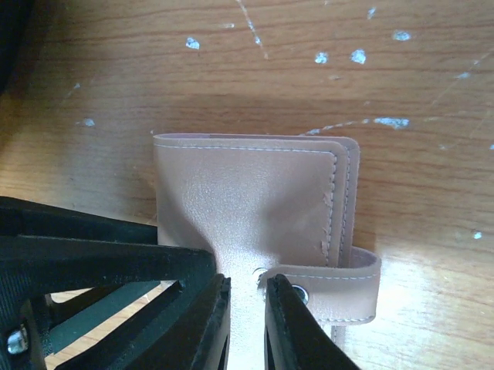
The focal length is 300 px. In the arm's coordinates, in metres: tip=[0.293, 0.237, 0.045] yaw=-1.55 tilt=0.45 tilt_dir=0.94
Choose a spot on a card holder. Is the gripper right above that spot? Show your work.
Card holder: at (266, 202)
Spot straight below the gripper: (267, 263)
Offset right in the picture ~ -0.001 m
Offset up in the picture ~ 0.024 m
Picture right, in the arm's axes = (cos(yaw), sin(yaw)) = (cos(-1.55), sin(-1.55)) = (0.021, -1.000)
Picture up, in the arm's axes = (-sin(yaw), cos(yaw)) = (1.000, 0.021)
Move = offset right * picture right + offset up * picture up = -0.001 * (0.021, -1.000) + 0.024 * (1.000, 0.021) = (0.024, 0.002) m
New position = tip + move = (0.293, 0.237) + (0.024, 0.002) = (0.317, 0.239) m
Length of the move = sqrt(0.024**2 + 0.002**2) = 0.024 m
Lined up (within 0.02 m)? 0.024 >= 0.02, so no
